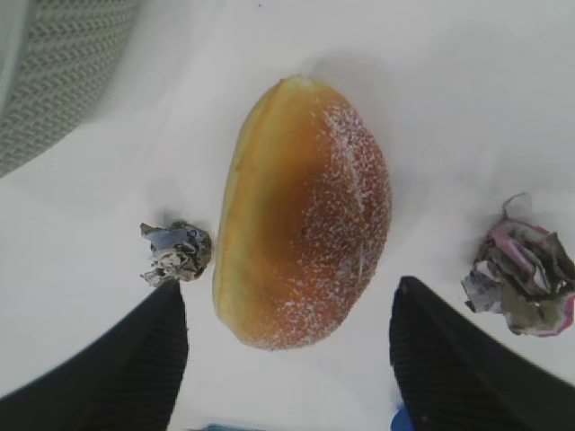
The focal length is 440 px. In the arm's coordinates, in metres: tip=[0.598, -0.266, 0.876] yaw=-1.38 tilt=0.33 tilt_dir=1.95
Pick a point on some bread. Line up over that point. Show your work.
Bread: at (304, 211)
Where the gripper would land: (308, 244)
Offset right in the picture ~ -0.002 m
Offset up in the picture ~ 0.010 m
Picture right, in the arm's axes = (cos(yaw), sin(yaw)) = (cos(-1.38), sin(-1.38)) = (0.190, -0.982)
Picture up, in the arm's axes = (-sin(yaw), cos(yaw)) = (0.982, 0.190)
Move = offset right * picture right + offset up * picture up = -0.002 * (0.190, -0.982) + 0.010 * (0.982, 0.190) = (0.009, 0.004) m
Target = tip + move = (0.598, -0.266) + (0.009, 0.004) = (0.607, -0.262) m
Distance to move = sqrt(0.009**2 + 0.004**2) = 0.010 m
Lined up before moving (within 0.02 m)? 0.010 < 0.02, so yes
